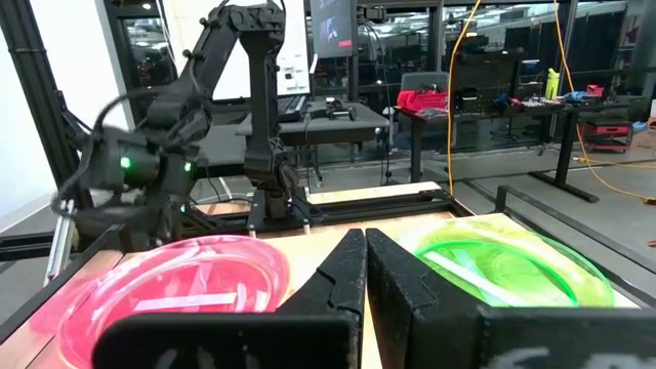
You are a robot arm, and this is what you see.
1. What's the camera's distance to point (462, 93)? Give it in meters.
2.09 meters
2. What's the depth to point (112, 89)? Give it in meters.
2.83 meters
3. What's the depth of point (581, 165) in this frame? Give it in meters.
3.17 meters
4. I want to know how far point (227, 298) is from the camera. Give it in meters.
0.25 meters
